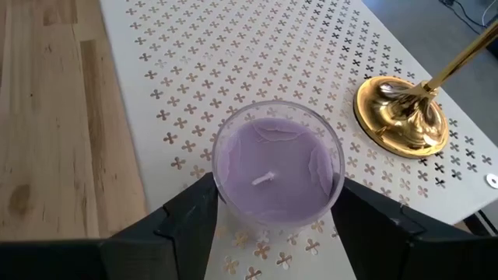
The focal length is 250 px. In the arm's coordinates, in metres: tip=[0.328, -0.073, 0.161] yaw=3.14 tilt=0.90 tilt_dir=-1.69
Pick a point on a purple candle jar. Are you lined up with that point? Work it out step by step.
Purple candle jar: at (278, 173)
Spot straight below the gripper: (278, 183)
Error right in the picture ≈ -0.002 m
Error up in the picture ≈ 0.000 m
Picture right, in the arm's axes = (cos(yaw), sin(yaw)) = (cos(3.14), sin(3.14)) = (-1.000, 0.002)
Picture up, in the arm's axes = (-sin(yaw), cos(yaw)) = (-0.002, -1.000)
Move = error right · picture right + error up · picture up = -0.002 · (-1.000, 0.002) + 0.000 · (-0.002, -1.000) = (0.002, 0.000) m
New position = tip + move = (0.328, -0.073) + (0.002, 0.000) = (0.330, -0.073) m
Distance to move = √(0.002² + 0.000²) = 0.002 m
Lined up (within 0.02 m)? 0.002 < 0.02, so yes
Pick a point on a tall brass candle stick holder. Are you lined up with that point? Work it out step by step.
Tall brass candle stick holder: at (406, 113)
Spot straight below the gripper: (278, 183)
Error right in the picture ≈ 0.092 m
Error up in the picture ≈ 0.058 m
Picture right, in the arm's axes = (cos(yaw), sin(yaw)) = (cos(3.14), sin(3.14)) = (-1.000, 0.002)
Picture up, in the arm's axes = (-sin(yaw), cos(yaw)) = (-0.002, -1.000)
Move = error right · picture right + error up · picture up = 0.092 · (-1.000, 0.002) + 0.058 · (-0.002, -1.000) = (-0.092, -0.058) m
New position = tip + move = (0.328, -0.073) + (-0.092, -0.058) = (0.236, -0.131) m
Distance to move = √((-0.092)² + (-0.058)²) = 0.109 m
Lined up (within 0.02 m)? 0.109 ≥ 0.02, so no
